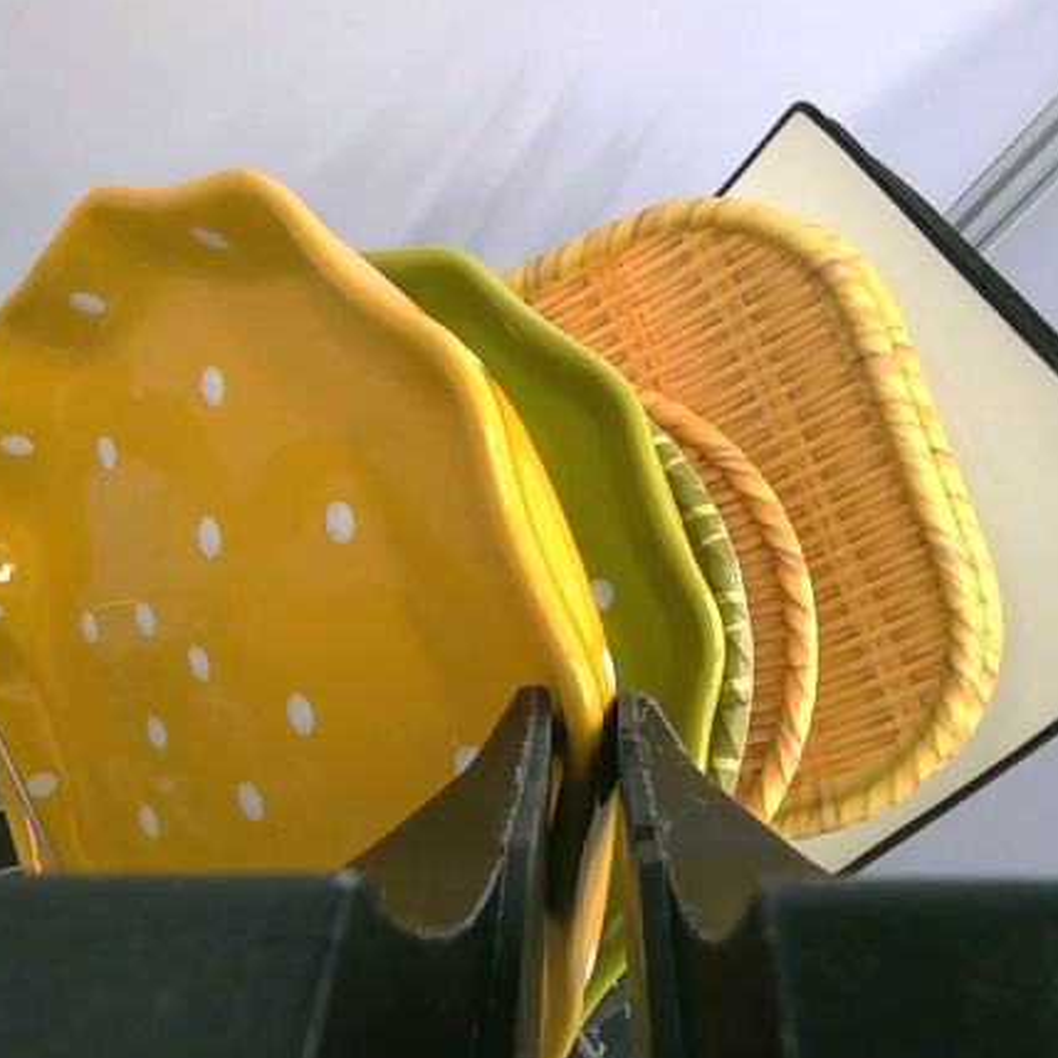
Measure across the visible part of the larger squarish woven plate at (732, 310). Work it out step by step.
Physical size ≈ 18.7 cm
Edges: (661, 206), (933, 769)
Size in the image = √((933 − 661)² + (769 − 206)²) = 625 px
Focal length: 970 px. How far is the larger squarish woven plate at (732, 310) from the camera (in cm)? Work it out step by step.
Distance from the camera = focal length × physical size / size in the image = 970 × 18.7 / 625 = 29.0 cm
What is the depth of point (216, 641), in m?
0.196
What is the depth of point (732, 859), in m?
0.084
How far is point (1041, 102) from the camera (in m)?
0.638
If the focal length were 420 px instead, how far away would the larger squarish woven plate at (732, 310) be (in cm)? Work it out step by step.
Distance from the camera = focal length × physical size / size in the image = 420 × 18.7 / 625 = 12.6 cm
